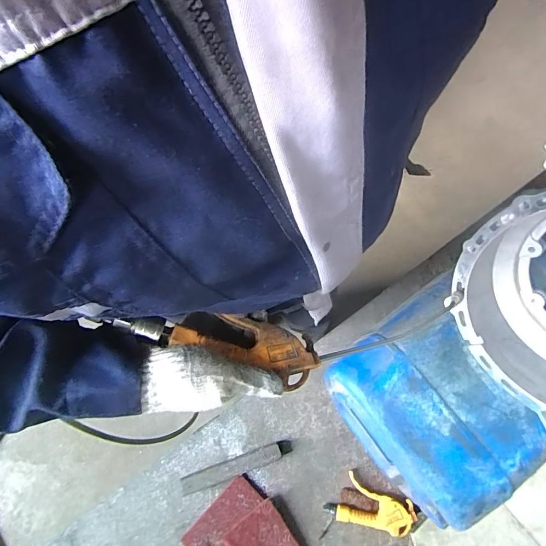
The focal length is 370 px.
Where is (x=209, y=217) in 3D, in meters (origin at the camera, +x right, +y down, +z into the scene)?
(-0.027, -0.023, 0.158)

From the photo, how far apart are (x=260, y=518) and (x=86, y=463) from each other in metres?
0.759

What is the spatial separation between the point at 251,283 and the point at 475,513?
501 millimetres

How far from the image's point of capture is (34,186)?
128 mm

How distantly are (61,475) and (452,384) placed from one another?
1.190 meters

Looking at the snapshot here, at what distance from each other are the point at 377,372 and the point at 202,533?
0.454m

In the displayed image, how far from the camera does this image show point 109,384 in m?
0.264

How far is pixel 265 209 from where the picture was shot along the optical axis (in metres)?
0.168

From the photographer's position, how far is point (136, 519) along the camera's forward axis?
699mm

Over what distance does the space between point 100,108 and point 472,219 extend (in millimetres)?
1601

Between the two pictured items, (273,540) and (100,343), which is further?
(273,540)

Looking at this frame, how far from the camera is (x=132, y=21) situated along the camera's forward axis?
4.42 inches

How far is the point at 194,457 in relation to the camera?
0.729m

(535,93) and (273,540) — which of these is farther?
(535,93)

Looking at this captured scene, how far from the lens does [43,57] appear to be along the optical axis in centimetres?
10.7

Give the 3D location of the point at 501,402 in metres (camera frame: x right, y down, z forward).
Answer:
(0.323, 0.183, 0.527)

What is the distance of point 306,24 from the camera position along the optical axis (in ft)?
0.350

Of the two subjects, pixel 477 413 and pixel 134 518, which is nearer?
pixel 477 413

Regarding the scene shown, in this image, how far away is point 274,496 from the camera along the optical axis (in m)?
0.700

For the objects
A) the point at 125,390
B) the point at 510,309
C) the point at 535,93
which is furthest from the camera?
the point at 535,93

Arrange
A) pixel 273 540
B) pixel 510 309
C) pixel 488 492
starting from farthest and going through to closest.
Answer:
pixel 273 540
pixel 510 309
pixel 488 492

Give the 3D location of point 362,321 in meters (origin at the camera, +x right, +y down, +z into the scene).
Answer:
(0.196, 0.106, 0.816)

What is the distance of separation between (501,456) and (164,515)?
584 mm
